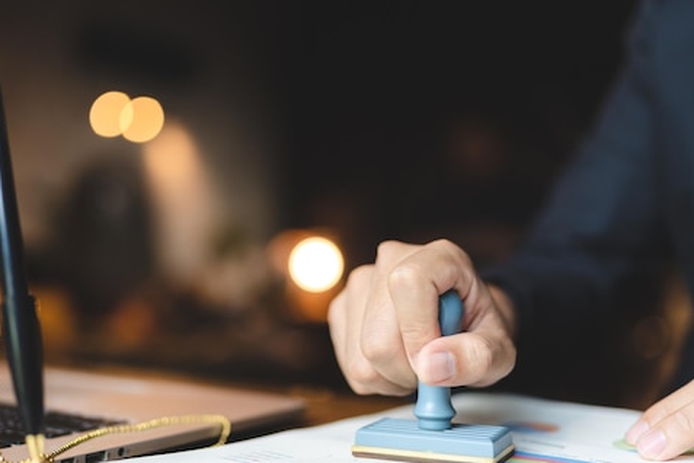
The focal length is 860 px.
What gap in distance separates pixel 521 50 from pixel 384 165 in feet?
2.63

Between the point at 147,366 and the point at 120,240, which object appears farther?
the point at 120,240

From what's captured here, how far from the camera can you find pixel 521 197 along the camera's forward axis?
11.4 ft

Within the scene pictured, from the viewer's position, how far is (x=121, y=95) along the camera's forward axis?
3740mm

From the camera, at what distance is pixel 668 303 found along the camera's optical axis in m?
3.00

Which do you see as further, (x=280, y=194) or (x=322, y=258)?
(x=280, y=194)

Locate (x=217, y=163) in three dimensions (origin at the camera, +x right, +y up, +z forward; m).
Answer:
(-0.64, 0.33, 4.24)

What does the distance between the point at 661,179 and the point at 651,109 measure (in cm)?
10

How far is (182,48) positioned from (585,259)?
3220 mm

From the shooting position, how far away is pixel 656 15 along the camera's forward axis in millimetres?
1150

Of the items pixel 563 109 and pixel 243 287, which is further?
pixel 243 287

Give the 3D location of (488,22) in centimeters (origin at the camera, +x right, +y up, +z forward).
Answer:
(58, 86, 361)

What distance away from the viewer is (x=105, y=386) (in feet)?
2.62

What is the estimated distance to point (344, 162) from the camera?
414cm

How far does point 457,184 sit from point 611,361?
1134 mm

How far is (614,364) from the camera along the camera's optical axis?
2792 millimetres

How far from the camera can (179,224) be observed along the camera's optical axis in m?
4.04

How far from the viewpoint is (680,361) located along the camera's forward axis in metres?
1.13

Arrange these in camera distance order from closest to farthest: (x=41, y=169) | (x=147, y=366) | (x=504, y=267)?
(x=504, y=267) < (x=147, y=366) < (x=41, y=169)

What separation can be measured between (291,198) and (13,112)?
1520 millimetres

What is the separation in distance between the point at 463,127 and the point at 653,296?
4.09 ft

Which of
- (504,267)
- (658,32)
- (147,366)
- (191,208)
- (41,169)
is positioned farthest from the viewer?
(191,208)

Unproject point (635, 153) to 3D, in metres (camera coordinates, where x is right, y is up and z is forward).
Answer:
(0.39, 0.10, 1.18)
